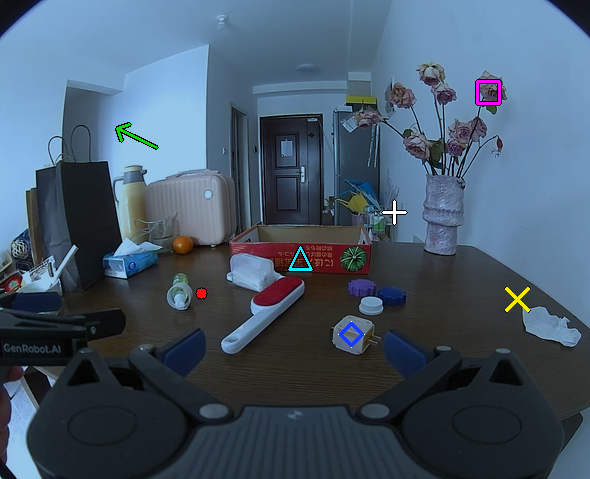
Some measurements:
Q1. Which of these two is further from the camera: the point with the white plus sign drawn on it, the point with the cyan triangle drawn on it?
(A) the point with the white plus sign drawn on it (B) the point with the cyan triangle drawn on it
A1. A

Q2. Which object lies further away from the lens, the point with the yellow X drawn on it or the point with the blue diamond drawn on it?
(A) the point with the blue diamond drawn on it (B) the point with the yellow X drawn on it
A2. B

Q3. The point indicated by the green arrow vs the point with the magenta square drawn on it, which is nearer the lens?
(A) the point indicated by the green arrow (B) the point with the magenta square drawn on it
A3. B

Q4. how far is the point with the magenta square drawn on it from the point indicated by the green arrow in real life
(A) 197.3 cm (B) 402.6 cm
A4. B

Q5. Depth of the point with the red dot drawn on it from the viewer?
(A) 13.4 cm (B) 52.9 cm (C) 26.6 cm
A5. B

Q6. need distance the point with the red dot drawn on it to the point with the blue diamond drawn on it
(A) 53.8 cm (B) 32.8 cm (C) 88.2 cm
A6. B

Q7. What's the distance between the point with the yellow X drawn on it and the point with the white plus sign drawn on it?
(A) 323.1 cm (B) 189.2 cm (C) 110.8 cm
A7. B

